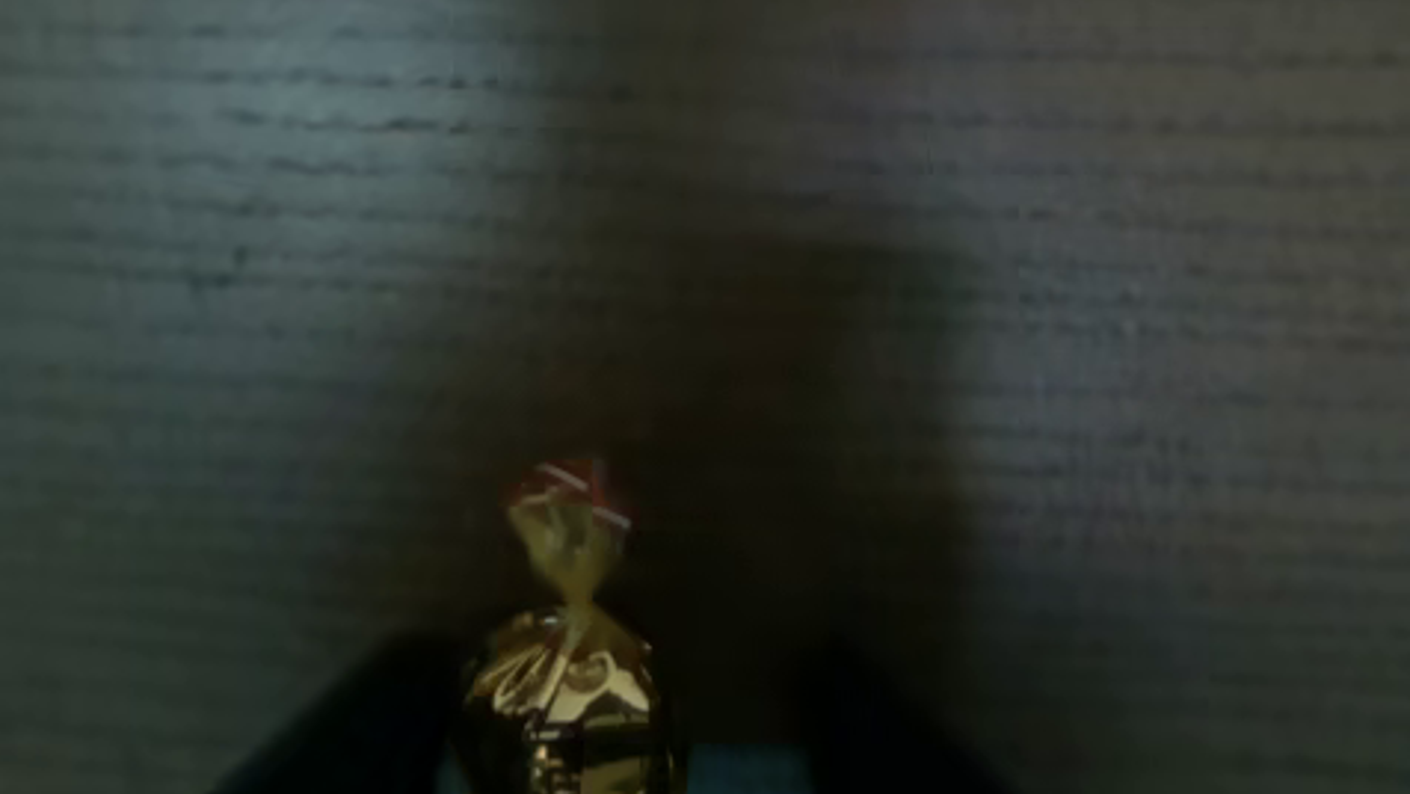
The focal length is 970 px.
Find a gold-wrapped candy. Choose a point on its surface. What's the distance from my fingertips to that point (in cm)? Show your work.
Where the fingertips would meet: at (637, 636), depth: about 9.9 cm
Gold-wrapped candy: at (570, 756), depth: about 7.5 cm
Forward = object depth - fingertip depth = 7.5 - 9.9 = -2.4 cm
Right of the fingertips: about -0.5 cm
Down from the fingertips: about 0.2 cm
Distance = sqrt(forward^2 + right^2 + down^2) = sqrt((-2.4)^2 + (-0.5)^2 + 0.2^2) = 2.5 cm
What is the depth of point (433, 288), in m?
0.09
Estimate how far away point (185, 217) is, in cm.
8.7
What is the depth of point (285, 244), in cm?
8.7
